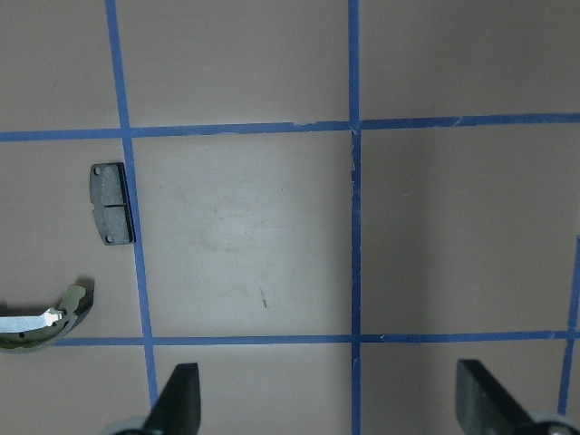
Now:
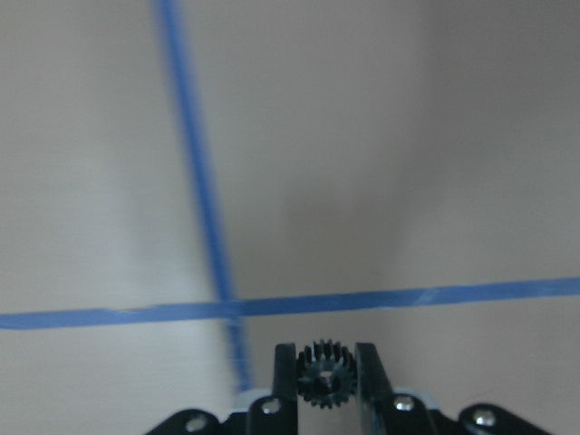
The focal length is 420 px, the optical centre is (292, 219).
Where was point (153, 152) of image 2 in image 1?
[299, 32]
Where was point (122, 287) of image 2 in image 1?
[271, 110]
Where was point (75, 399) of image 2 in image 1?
[232, 182]
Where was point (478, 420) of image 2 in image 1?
on the gripper
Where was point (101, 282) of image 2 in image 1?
[260, 107]
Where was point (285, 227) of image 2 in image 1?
[364, 78]
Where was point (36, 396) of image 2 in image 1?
[209, 180]
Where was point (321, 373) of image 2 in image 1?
on the gripper
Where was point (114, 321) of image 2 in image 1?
[263, 131]
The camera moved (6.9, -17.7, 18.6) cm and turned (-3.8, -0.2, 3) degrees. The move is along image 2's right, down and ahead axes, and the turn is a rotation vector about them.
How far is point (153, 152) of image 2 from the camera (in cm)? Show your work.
Same point in image 1: (299, 32)
Lens distortion: small
Corrected for the turn = (299, 32) rotated by (3.8, 0.2, -3) degrees = (290, -3)
Disparity in y = -3 - 152 = -155 px
Pixels from centre = -3 - 219 = -222 px
Depth = (focal length * move down - pixels from centre * move ahead) / disparity = (420 * (-17.7) - (-222) * 18.6) / (-155) = (-7434 - (-4129.2)) / (-155) = -3304.8 / (-155) = 21.3 cm
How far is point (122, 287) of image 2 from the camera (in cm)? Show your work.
Same point in image 1: (271, 110)
Lens distortion: small
Corrected for the turn = (271, 110) rotated by (3.8, 0.2, -3) degrees = (266, 81)
Disparity in y = 81 - 287 = -206 px
Pixels from centre = 81 - 219 = -138 px
Depth = (focal length * move down - pixels from centre * move ahead) / disparity = (420 * (-17.7) - (-138) * 18.6) / (-206) = (-7434 - (-2566.8)) / (-206) = -4867.2 / (-206) = 23.6 cm
